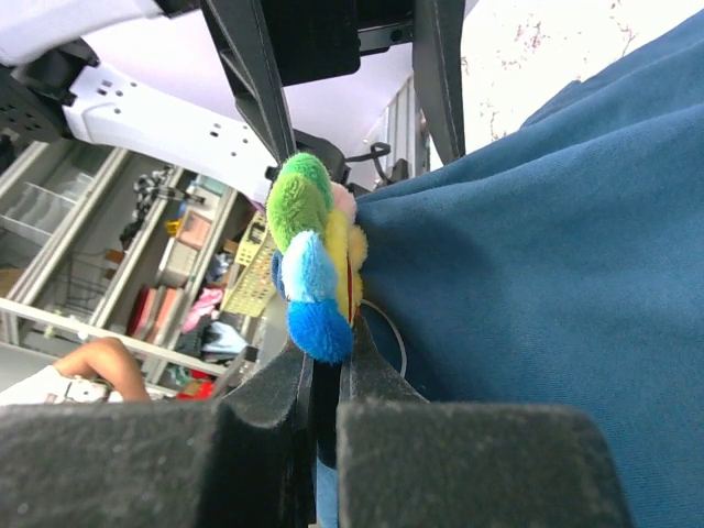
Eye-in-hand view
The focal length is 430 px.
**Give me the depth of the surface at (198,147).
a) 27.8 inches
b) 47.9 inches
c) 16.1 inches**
c

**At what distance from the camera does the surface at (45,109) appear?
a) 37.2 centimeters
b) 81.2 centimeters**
a

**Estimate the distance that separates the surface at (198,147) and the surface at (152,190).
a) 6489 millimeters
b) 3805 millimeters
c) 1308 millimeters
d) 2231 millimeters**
d

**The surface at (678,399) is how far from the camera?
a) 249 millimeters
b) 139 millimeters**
b

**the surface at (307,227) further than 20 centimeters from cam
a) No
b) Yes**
a

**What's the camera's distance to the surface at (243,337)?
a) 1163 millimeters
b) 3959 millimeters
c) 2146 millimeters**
c

